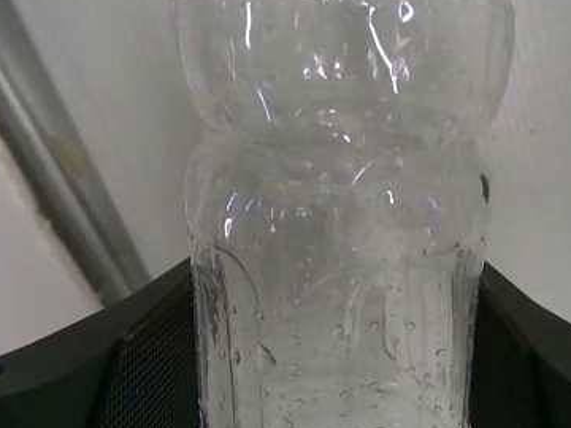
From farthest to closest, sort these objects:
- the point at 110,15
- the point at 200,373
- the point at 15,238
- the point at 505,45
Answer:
the point at 15,238, the point at 110,15, the point at 505,45, the point at 200,373

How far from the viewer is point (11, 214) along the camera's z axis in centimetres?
24.1

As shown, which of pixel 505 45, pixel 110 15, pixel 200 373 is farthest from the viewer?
pixel 110 15

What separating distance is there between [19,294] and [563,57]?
0.716ft

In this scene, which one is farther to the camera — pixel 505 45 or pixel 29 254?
pixel 29 254

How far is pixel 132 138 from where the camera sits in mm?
229

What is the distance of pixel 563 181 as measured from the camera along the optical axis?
0.211 m

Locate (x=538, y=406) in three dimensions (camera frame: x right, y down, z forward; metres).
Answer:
(0.030, 0.023, 0.072)

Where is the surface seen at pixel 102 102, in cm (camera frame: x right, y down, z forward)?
(-6.4, -3.9, 22.6)

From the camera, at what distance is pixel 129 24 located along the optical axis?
21.4 centimetres

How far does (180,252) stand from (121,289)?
30mm

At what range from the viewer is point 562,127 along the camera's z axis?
204 mm

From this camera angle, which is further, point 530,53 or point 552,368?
point 530,53

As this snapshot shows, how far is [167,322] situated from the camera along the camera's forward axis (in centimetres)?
10.9

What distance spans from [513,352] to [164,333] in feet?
0.187

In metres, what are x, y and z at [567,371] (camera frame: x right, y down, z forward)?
(0.035, 0.020, 0.074)

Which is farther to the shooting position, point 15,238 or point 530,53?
point 15,238

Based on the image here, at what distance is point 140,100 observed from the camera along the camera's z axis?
223 mm

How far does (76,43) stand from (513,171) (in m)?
0.157

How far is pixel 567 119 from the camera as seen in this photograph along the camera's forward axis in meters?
0.203

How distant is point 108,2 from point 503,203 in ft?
0.500

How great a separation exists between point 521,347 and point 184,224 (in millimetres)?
168

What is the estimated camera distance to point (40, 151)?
0.237 m
